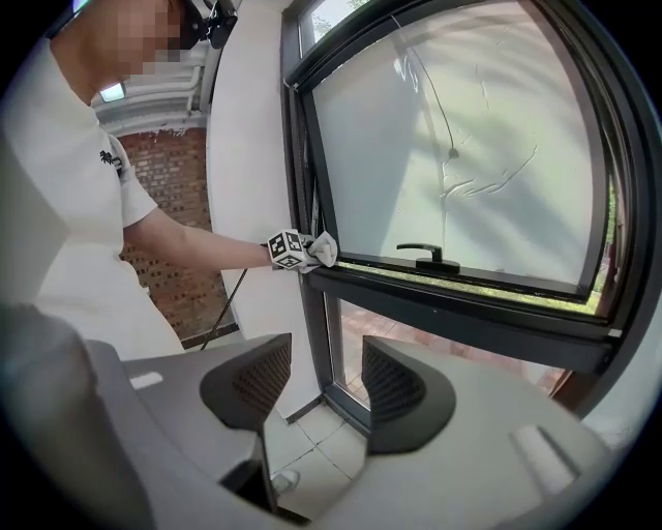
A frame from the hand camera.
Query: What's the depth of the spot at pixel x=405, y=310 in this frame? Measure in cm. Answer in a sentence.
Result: The distance between the lens and the spot at pixel x=405, y=310 is 31.3 cm.
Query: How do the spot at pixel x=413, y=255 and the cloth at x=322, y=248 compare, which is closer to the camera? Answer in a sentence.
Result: The spot at pixel x=413, y=255 and the cloth at x=322, y=248 differ in depth, and the closer of them is the spot at pixel x=413, y=255.
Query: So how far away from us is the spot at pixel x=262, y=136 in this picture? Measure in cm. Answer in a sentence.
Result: In camera coordinates, the spot at pixel x=262, y=136 has a depth of 43.3 cm.
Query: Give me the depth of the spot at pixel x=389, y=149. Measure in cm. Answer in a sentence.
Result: Measured from the camera, the spot at pixel x=389, y=149 is 35.6 cm away.
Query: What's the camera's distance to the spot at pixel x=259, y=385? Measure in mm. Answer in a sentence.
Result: The spot at pixel x=259, y=385 appears at a camera distance of 72 mm.
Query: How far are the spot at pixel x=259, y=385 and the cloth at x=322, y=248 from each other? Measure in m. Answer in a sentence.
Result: Measured in 3D, the distance from the spot at pixel x=259, y=385 to the cloth at x=322, y=248 is 0.406 m.
